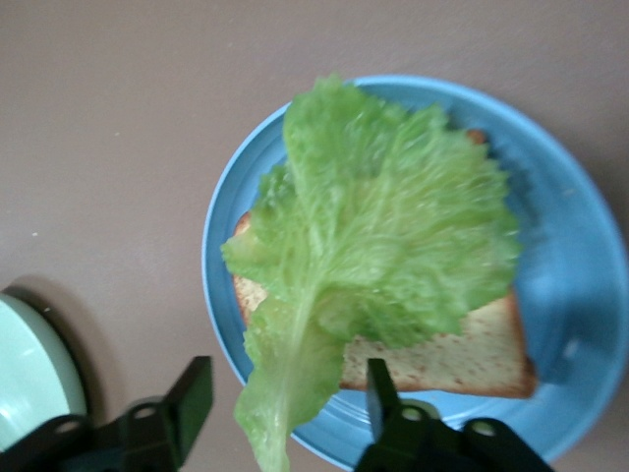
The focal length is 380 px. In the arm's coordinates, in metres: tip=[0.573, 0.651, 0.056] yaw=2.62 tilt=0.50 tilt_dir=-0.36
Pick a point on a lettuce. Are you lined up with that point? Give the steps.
Lettuce: at (380, 236)
Going straight down, the gripper lands at: (291, 376)
Gap right in the image ≈ 0.032 m
Gap up in the image ≈ 0.061 m
Image right, in the arm's axes = (cos(yaw), sin(yaw)) = (cos(2.62), sin(2.62)) = (-0.867, 0.498)
Image up, in the arm's axes = (-sin(yaw), cos(yaw)) = (-0.498, -0.867)
Move = gap right * image right + gap up * image up = 0.032 * (-0.867, 0.498) + 0.061 * (-0.498, -0.867) = (-0.058, -0.037) m
New position = tip + move = (0.573, 0.651) + (-0.058, -0.037) = (0.515, 0.614) m
Length of the move = sqrt((-0.058)^2 + (-0.037)^2) = 0.069 m
Lined up (within 0.02 m)? 0.069 >= 0.02, so no
